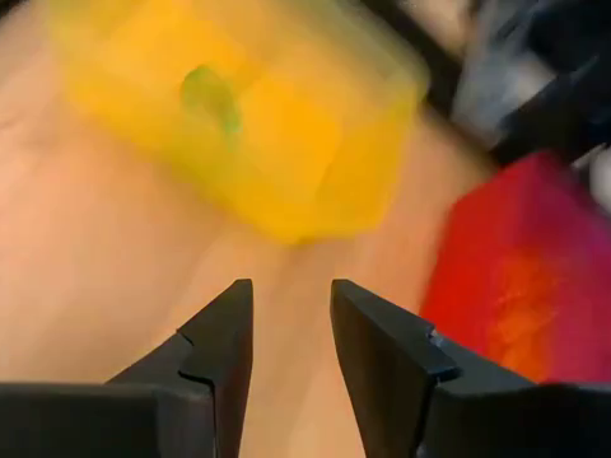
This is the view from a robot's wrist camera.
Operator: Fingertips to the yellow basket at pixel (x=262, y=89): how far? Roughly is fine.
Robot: approx. 20 cm
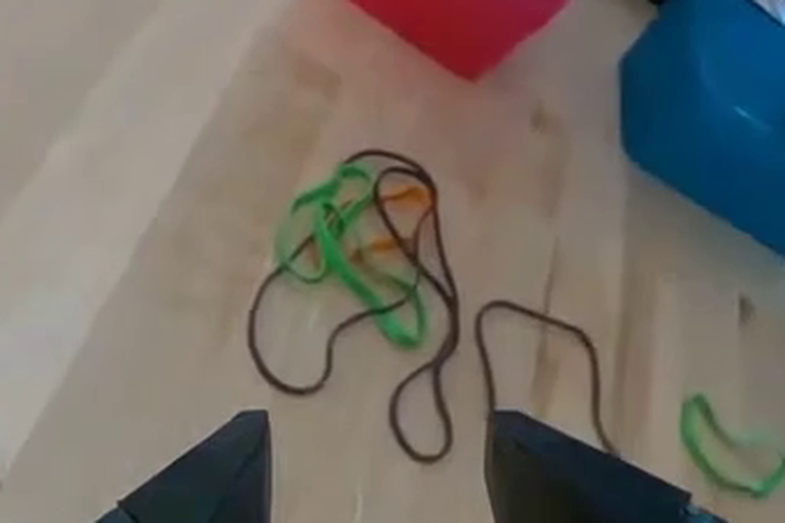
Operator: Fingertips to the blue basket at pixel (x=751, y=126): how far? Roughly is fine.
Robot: approx. 42 cm
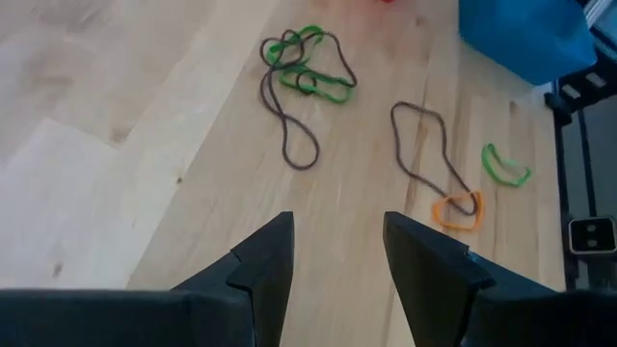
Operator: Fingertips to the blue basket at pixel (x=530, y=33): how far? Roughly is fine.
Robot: approx. 44 cm
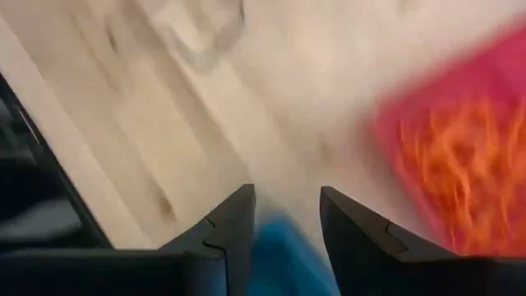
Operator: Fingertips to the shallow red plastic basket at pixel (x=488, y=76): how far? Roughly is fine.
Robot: approx. 21 cm
